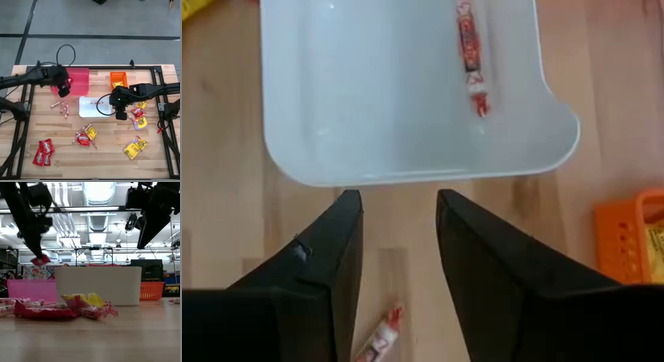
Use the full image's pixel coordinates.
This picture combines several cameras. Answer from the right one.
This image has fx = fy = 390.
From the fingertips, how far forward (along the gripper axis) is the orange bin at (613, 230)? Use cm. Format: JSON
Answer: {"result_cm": 9.7}
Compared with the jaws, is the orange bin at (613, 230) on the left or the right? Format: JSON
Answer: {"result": "right"}
